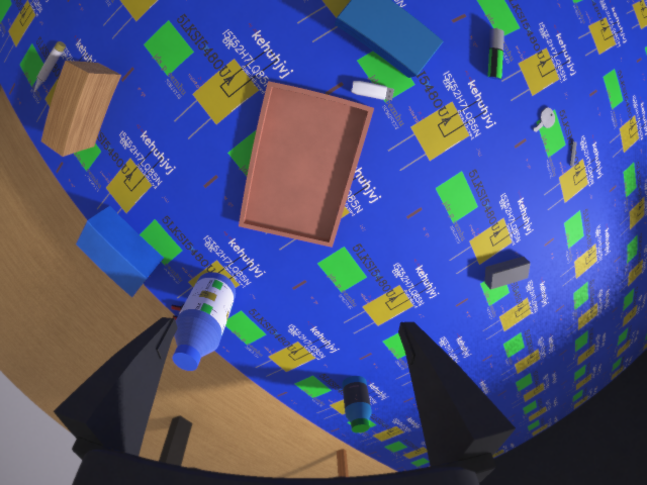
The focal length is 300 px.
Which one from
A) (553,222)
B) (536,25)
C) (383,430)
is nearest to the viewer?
(536,25)

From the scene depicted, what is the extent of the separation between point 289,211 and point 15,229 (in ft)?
6.979

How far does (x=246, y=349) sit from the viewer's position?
0.475m

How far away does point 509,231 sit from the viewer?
39.8 cm

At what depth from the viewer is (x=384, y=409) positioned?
0.571 m

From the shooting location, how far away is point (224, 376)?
5.712ft

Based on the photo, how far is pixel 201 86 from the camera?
0.302m

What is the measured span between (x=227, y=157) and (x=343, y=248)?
0.612ft

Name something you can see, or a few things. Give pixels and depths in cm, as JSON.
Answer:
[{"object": "tray", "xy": [302, 163], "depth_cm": 34.6}, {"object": "plug", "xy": [372, 90], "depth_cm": 30.5}, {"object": "block", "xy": [390, 33], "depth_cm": 25.7}, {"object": "battery", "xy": [495, 54], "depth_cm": 27.5}, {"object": "bottle", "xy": [202, 319], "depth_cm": 32.1}]

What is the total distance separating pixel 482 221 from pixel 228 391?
6.426 ft

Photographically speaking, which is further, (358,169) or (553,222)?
(553,222)

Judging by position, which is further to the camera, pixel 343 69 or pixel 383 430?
pixel 383 430

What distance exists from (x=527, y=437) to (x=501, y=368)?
586 mm

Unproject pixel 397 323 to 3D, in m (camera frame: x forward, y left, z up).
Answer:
(0.461, -0.118, -0.129)

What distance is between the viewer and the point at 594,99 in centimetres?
30.3

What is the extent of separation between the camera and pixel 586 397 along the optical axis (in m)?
0.700

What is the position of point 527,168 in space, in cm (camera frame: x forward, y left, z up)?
(35.5, -28.8, 10.5)

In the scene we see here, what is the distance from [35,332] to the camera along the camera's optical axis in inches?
63.82
